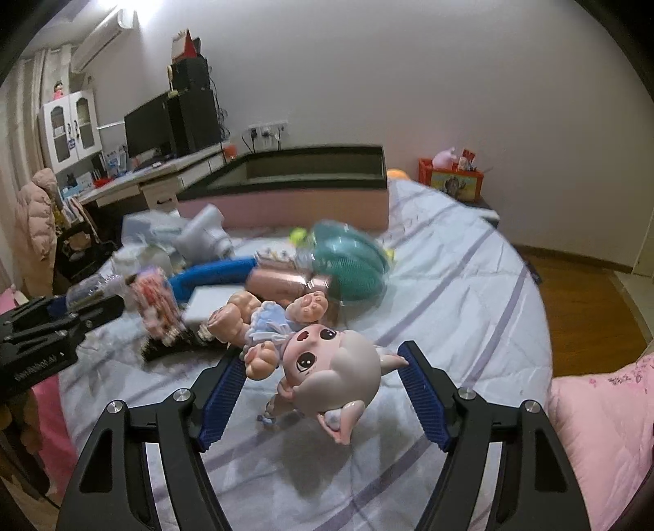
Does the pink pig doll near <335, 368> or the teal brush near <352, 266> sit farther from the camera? The teal brush.
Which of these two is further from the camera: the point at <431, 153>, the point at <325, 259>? The point at <431, 153>.
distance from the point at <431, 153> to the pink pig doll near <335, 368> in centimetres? 143.3 cm.
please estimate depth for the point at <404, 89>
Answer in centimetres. 97.3 cm.
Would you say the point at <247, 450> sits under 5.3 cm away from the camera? No.
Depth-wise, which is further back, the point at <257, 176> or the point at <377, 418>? The point at <257, 176>.
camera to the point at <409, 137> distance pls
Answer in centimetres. 114.2 cm.
